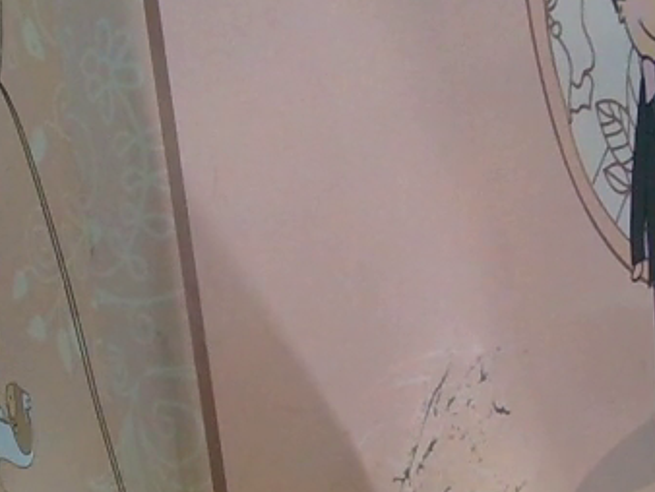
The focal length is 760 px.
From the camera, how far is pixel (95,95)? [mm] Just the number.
70
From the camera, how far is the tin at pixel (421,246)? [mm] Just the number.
89
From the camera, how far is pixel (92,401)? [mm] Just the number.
82
